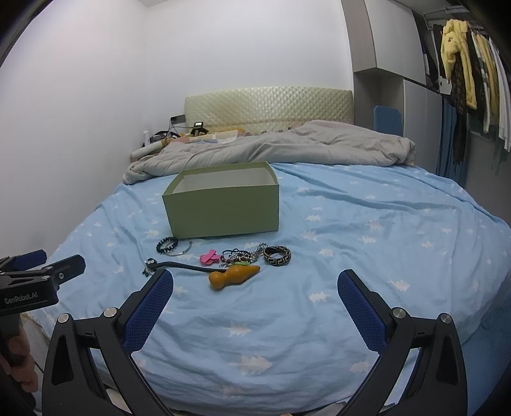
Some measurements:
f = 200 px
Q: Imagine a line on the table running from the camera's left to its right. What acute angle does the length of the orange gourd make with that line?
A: about 26 deg
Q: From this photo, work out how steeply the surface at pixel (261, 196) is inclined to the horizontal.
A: about 88 deg
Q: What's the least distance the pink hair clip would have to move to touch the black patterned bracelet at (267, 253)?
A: about 8 centimeters
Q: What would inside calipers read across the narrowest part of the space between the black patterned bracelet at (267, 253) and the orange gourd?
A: about 2 centimeters
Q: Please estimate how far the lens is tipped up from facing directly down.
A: about 63 deg
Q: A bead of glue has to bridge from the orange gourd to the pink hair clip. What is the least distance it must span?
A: about 5 centimeters
